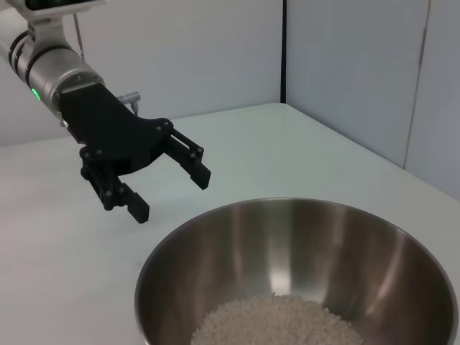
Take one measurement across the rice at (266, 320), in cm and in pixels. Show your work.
True span ≈ 12.2 cm
Edge pixels: (203, 320), (345, 320)
Span in pixels = 345 - 203 = 142 px
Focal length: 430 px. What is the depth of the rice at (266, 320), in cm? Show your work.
Distance = focal length · true span / span in pixels = 430 · 12.2 / 142 = 36.9 cm
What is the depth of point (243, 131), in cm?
81.7
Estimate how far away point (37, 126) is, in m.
0.80
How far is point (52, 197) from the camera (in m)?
0.61
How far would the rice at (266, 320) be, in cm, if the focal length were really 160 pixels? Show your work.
Distance = focal length · true span / span in pixels = 160 · 12.2 / 142 = 13.7 cm
